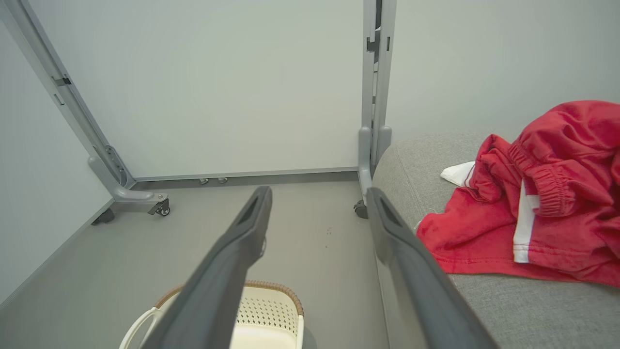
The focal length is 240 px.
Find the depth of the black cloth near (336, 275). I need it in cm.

no black cloth visible

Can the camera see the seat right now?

yes

